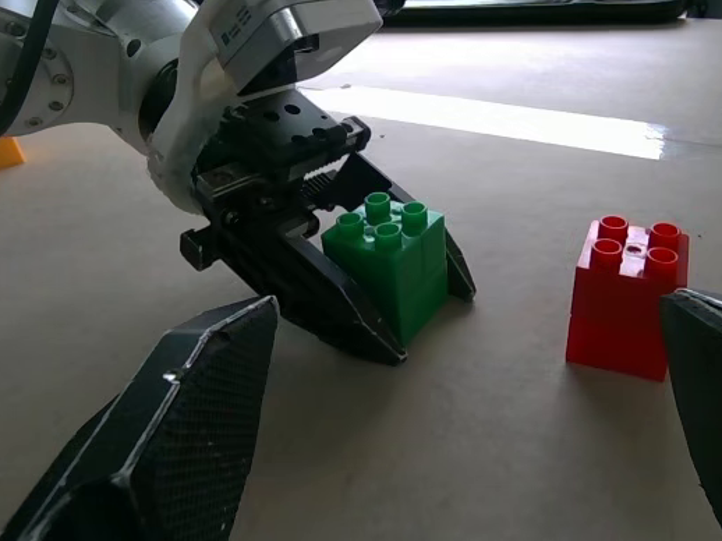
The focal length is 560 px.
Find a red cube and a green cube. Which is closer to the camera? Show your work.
Red cube: pixel (626, 297), depth ≈ 16.0 cm
Green cube: pixel (390, 258), depth ≈ 18.1 cm
Comparison: 16.0 < 18.1
Closer: red cube
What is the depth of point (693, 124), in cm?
33.9
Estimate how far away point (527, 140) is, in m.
0.336
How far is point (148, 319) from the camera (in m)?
0.215
